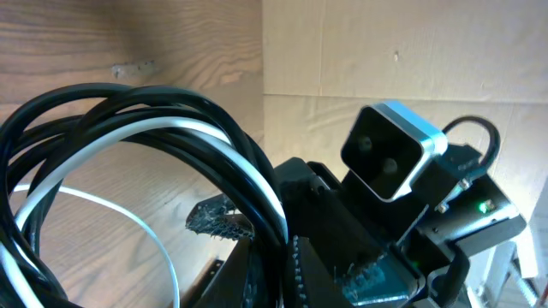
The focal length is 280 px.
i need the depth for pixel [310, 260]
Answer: roughly 74 millimetres
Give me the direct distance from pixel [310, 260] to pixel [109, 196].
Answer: roughly 337 millimetres
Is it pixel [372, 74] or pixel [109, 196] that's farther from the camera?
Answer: pixel [372, 74]
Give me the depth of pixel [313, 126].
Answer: roughly 847 millimetres
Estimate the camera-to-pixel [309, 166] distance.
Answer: roughly 191 millimetres
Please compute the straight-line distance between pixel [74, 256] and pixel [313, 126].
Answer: roughly 671 millimetres
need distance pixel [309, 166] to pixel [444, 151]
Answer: roughly 82 millimetres
